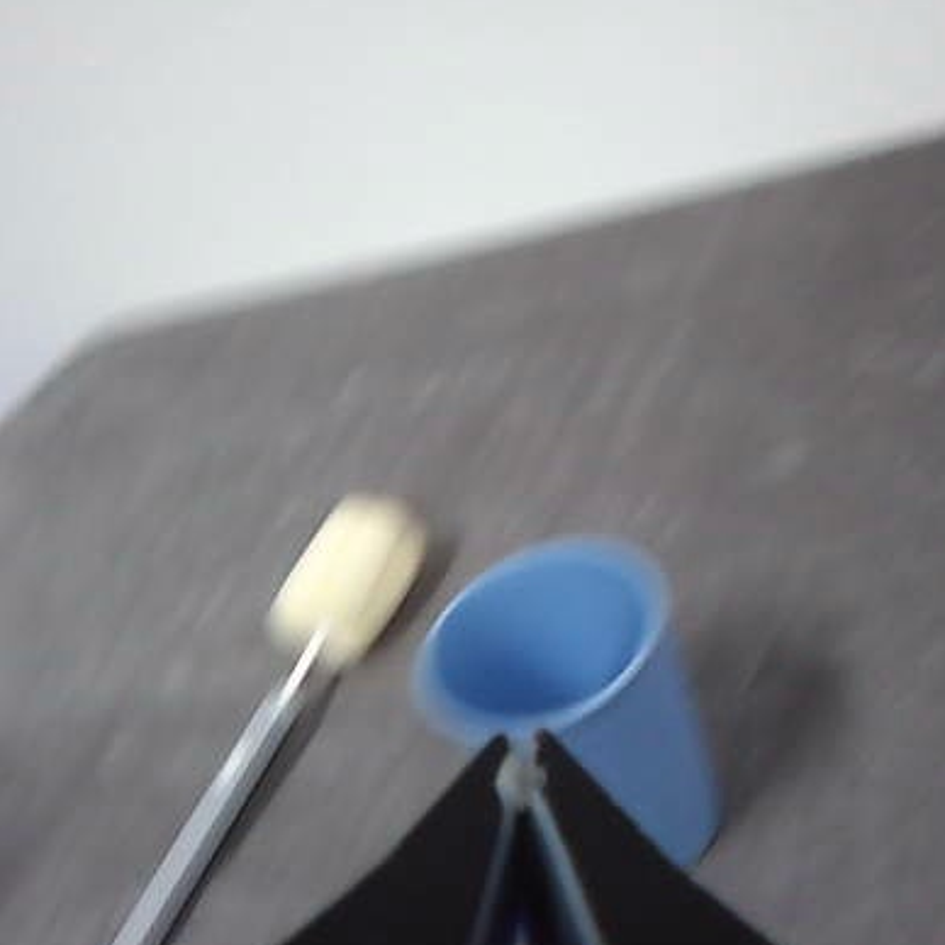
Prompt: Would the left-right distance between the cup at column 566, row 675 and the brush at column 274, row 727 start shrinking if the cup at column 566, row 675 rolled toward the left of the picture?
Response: yes

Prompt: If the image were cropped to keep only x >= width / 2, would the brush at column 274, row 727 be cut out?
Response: yes

